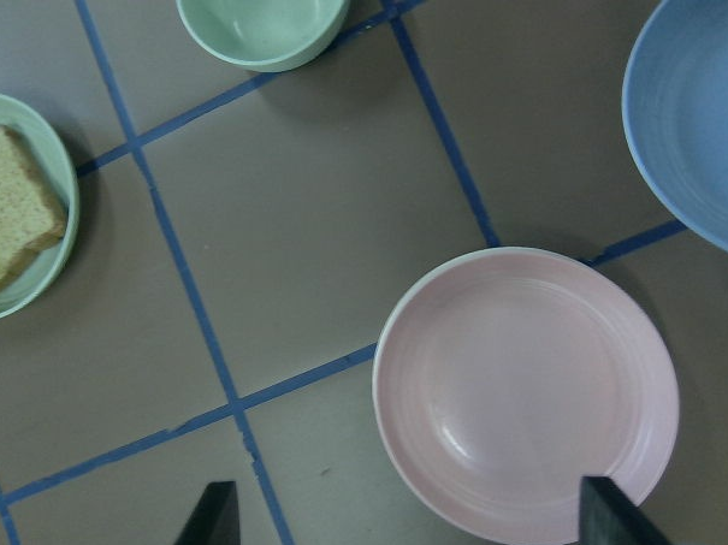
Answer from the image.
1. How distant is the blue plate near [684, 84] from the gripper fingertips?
The fingertips are 37.6cm from the blue plate near [684, 84].
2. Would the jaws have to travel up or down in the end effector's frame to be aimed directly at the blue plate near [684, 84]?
To aim directly at the blue plate near [684, 84], the end effector must shift, in its own frame, up.
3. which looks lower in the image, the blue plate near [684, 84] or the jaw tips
In the image, the jaw tips appear lower than the blue plate near [684, 84].
